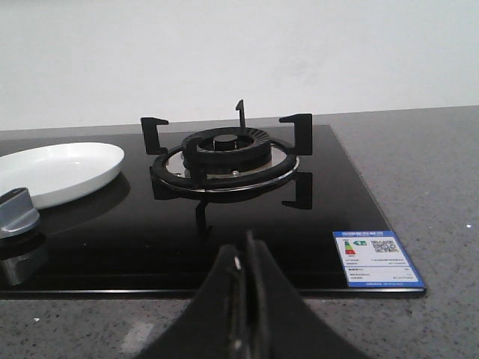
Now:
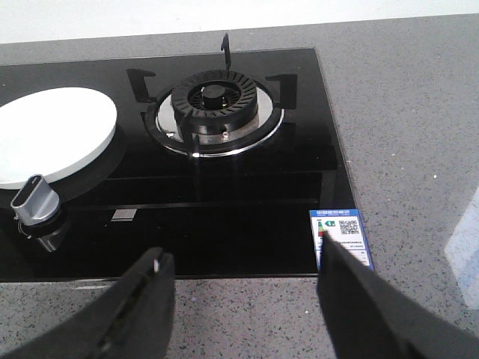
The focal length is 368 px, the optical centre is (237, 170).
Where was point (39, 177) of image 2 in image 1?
[22, 189]
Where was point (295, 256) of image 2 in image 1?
[316, 273]
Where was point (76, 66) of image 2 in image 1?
[95, 139]
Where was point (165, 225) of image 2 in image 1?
[155, 245]
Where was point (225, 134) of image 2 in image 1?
[235, 172]
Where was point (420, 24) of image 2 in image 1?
[433, 112]
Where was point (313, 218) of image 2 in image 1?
[338, 238]
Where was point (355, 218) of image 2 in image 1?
[392, 238]
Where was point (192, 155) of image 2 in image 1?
[198, 190]
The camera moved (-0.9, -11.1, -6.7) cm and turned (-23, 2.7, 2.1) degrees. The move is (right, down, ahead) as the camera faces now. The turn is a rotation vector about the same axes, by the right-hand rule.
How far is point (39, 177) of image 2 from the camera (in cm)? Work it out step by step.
In image 1: (22, 189)
Lens distortion: small
Corrected for the turn = (22, 189) rotated by (23, -2.7, -2.1) degrees = (-18, 43)
Disparity in y = 43 - 177 = -134 px
Pixels from centre = 43 - 170 = -127 px
Depth = (focal length × move down - pixels from centre × move ahead) / disparity = (368 × (-11.1) - (-127) × (-6.7)) / (-134) = (-4084.8 - 850.9) / (-134) = -4935.7 / (-134) = 36.8 cm
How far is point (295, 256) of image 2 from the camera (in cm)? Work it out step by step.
In image 1: (316, 273)
Lens distortion: small
Corrected for the turn = (316, 273) rotated by (23, -2.7, -2.1) degrees = (297, 120)
Disparity in y = 120 - 256 = -136 px
Pixels from centre = 120 - 170 = -50 px
Depth = (focal length × move down - pixels from centre × move ahead) / disparity = (368 × (-11.1) - (-50) × (-6.7)) / (-136) = (-4084.8 - 335) / (-136) = -4419.8 / (-136) = 32.5 cm
